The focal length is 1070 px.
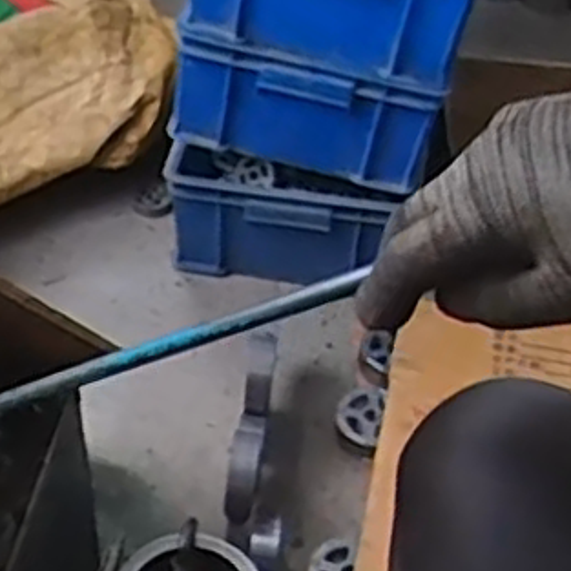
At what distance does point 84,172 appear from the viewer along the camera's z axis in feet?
4.607

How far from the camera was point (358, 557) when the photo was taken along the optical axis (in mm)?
1010

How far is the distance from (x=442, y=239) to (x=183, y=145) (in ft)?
2.927

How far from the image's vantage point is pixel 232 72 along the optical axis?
1.166m

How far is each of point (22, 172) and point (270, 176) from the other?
0.314 metres

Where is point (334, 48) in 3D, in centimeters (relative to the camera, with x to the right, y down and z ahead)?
(5.1, -24.7, 112.9)

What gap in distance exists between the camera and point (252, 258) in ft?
4.370

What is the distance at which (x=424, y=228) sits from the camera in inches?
16.43

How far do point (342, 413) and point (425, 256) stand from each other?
761mm

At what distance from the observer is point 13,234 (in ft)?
4.393

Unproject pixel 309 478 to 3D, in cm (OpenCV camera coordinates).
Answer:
(2.5, 20.5, 112.5)

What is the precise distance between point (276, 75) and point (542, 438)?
26.79 inches

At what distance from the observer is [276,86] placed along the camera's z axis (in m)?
1.160

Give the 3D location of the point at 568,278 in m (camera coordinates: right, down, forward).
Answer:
(0.102, -0.002, 0.392)

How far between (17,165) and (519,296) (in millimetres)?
1016

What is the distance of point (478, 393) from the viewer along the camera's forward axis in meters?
0.579

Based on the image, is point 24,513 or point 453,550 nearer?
point 453,550

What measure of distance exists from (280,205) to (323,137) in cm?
9.8

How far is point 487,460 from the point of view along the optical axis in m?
0.543
